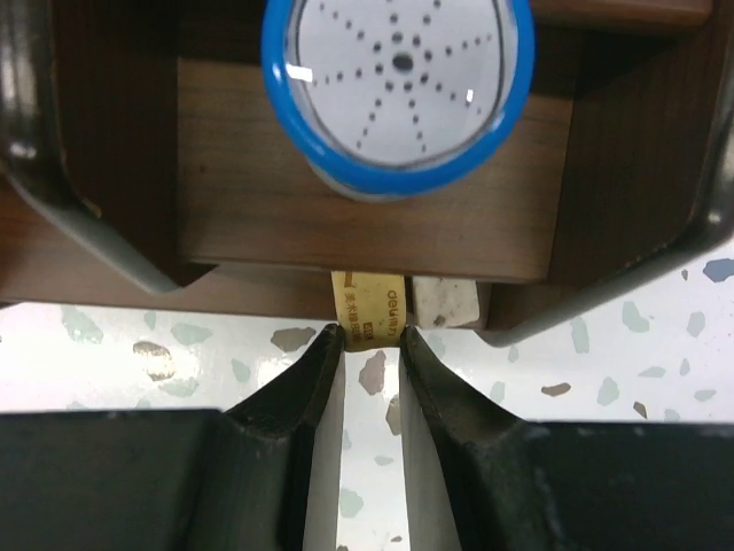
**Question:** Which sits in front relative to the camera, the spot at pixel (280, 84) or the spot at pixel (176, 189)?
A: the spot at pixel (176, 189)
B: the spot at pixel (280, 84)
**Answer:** B: the spot at pixel (280, 84)

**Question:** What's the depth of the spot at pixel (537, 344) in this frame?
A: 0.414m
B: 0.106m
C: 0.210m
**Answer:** C: 0.210m

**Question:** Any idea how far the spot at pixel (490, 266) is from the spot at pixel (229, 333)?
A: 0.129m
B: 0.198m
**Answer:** A: 0.129m

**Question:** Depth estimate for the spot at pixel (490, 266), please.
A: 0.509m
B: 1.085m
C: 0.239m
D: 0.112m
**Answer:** D: 0.112m

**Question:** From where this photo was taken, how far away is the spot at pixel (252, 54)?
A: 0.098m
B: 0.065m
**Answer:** A: 0.098m

